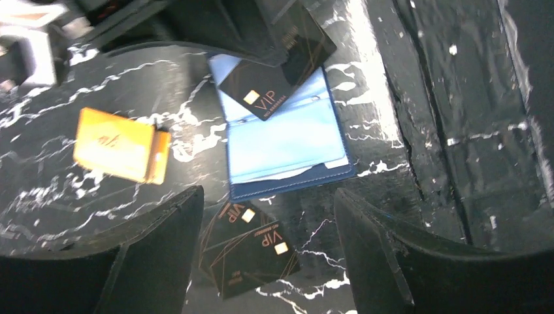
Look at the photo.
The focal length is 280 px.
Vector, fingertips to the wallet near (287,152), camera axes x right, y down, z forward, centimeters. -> (1.5, -2.4, 8.1)
